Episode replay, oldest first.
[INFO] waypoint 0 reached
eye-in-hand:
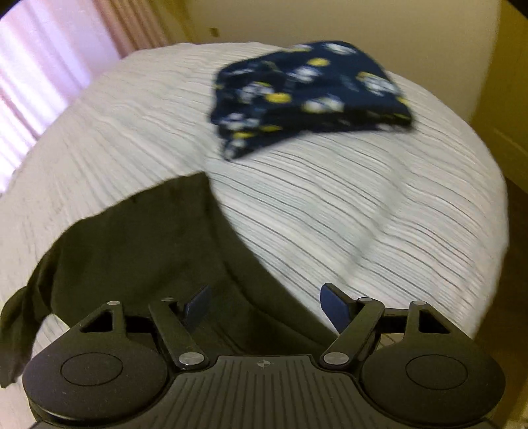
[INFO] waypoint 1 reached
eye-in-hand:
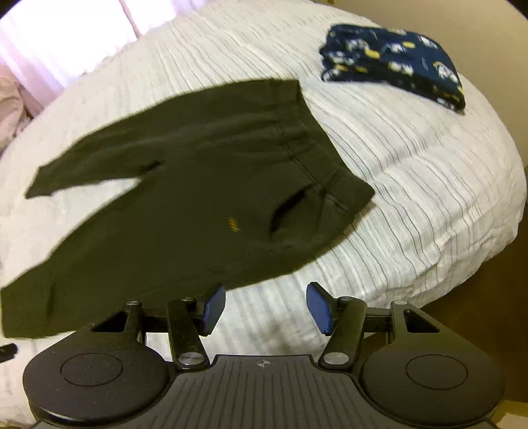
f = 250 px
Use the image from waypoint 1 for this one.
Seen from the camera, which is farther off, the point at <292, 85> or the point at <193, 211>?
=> Looks like the point at <292, 85>.
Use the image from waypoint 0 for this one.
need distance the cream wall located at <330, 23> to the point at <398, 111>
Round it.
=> Close to 101 cm.
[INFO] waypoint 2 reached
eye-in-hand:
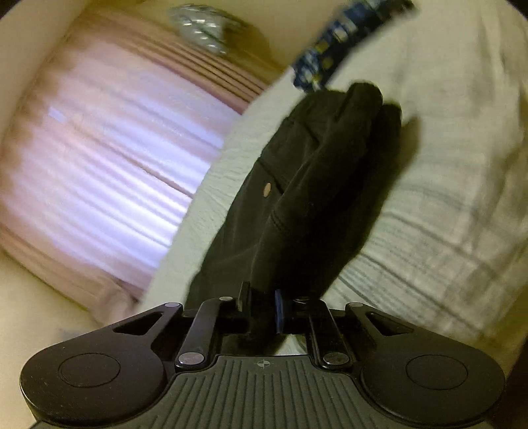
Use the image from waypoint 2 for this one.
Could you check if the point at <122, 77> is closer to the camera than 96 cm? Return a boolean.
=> False
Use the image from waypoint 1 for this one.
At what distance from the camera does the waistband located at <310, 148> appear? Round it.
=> Roughly 34 cm from the viewpoint.
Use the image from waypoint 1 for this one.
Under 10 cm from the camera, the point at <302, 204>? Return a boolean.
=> False
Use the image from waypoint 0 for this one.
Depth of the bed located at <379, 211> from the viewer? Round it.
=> About 24 cm.
